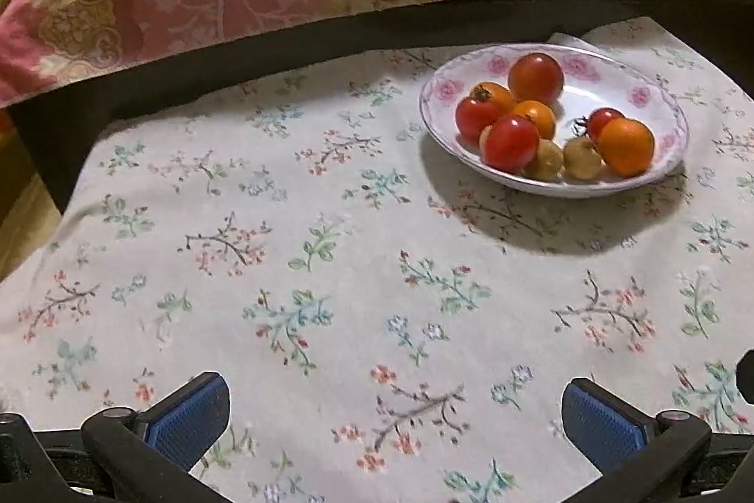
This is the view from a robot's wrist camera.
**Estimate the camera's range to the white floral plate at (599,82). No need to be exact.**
Close to 0.37 m.

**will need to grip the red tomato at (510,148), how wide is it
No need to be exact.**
I'd estimate 0.03 m.

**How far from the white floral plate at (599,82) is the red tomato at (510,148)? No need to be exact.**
Approximately 0.15 m.

